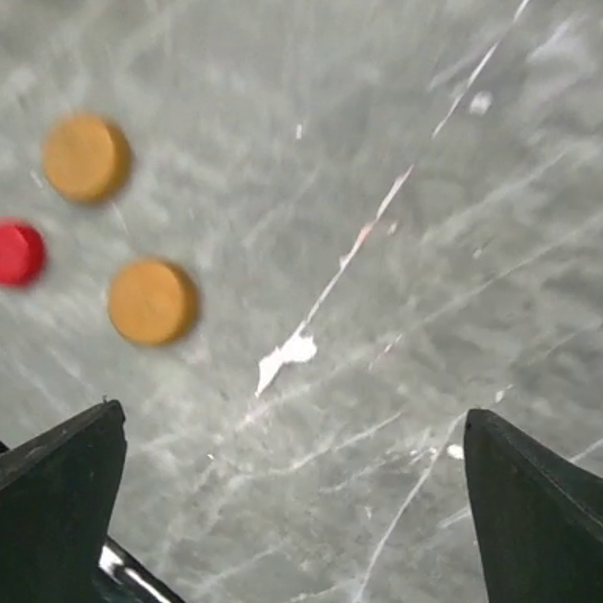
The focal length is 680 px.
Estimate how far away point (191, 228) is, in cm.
30.7
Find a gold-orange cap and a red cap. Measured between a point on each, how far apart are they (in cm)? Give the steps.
Gold-orange cap: at (155, 292), depth: about 30.2 cm
Red cap: at (13, 247), depth: about 31.8 cm
Offset in the image plane: about 7.5 cm
Depth offset = 31.8 - 30.2 = 1.6 cm
Distance = sqrt(offset in the image plane^2 + depth offset^2) = sqrt(7.5^2 + 1.6^2) = 7.7 cm
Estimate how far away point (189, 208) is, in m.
0.307
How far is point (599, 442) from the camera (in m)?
0.268
